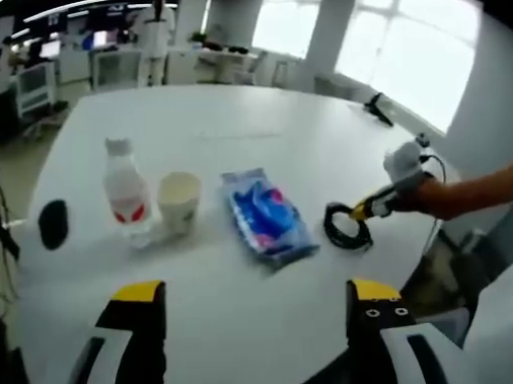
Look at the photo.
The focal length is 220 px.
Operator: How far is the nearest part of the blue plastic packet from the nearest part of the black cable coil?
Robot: About 1.9 inches.
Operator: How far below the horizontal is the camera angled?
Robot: About 39 deg.
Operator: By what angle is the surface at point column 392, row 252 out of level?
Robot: About 0 deg.
